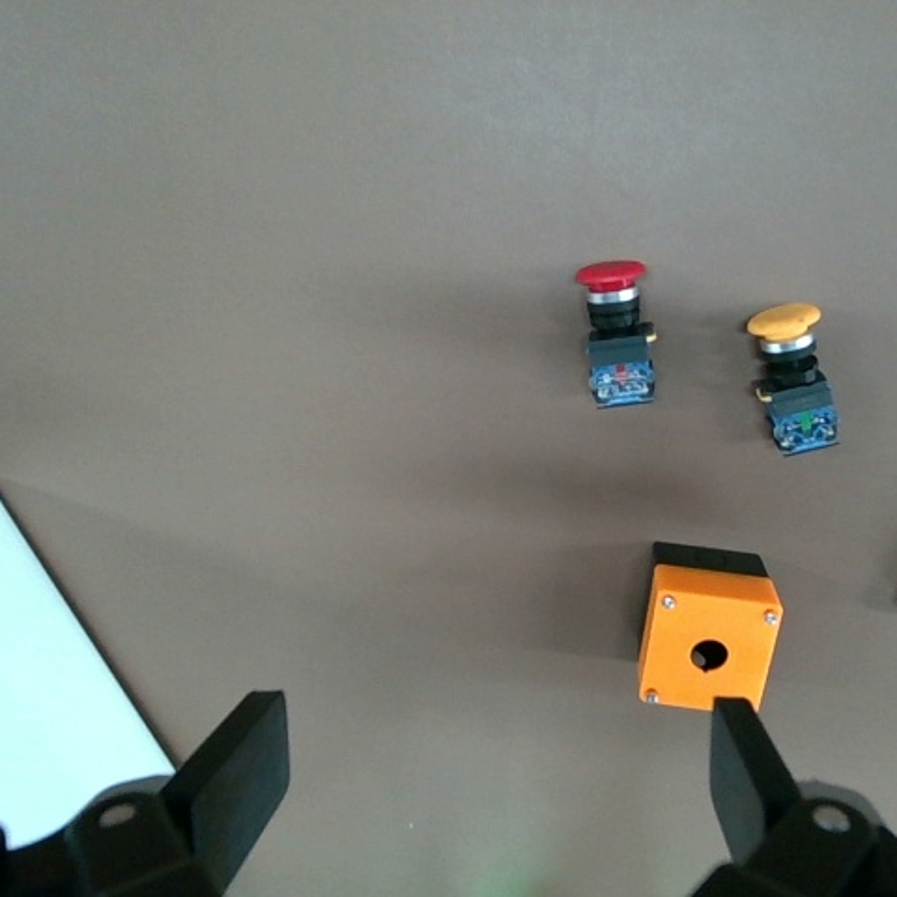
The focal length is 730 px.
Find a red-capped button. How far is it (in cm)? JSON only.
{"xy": [606, 275], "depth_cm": 38.3}
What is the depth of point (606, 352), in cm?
40.1
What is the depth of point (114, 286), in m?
0.44
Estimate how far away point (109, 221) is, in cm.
42.5
